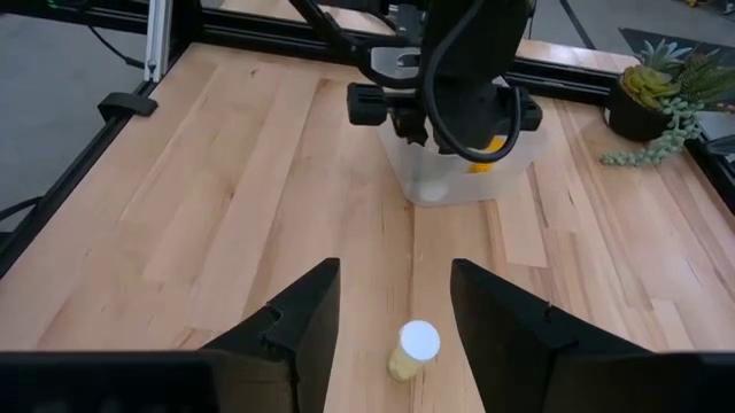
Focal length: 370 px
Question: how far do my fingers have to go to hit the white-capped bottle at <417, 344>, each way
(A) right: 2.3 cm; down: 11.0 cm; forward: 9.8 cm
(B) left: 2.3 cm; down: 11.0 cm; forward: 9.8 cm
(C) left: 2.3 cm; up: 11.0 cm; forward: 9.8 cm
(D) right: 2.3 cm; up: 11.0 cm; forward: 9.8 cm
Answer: A

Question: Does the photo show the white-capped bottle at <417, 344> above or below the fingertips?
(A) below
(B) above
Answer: A

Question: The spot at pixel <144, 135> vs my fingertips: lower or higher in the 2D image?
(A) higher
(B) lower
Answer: A

